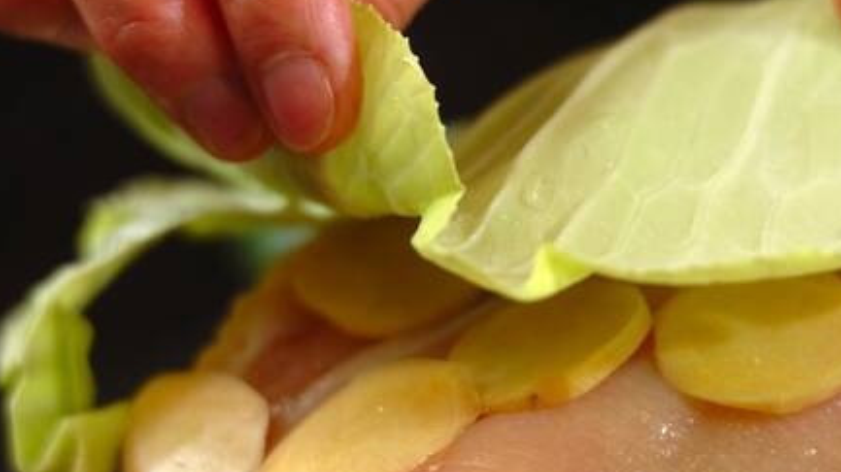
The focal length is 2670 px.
How far is the sliced ginger seen at [368, 436] from the ginger slice seen at [770, 342]? Tell me briefly. -> About 6 cm apart.
which is deeper the green cabbage leaf seen at [67, 335] or the pale chicken meat seen at [639, 449]
Answer in a sentence. -> The green cabbage leaf is the farther one.
What depth would a depth sensor at the camera report for the cabbage leaf seen at [725, 156]? Tell me briefly. -> Somewhere near 38 cm.
what is distance between the pale chicken meat seen at [639, 449] and the cabbage leaf seen at [725, 156]
Answer in a sentence. -> The distance is about 4 cm.
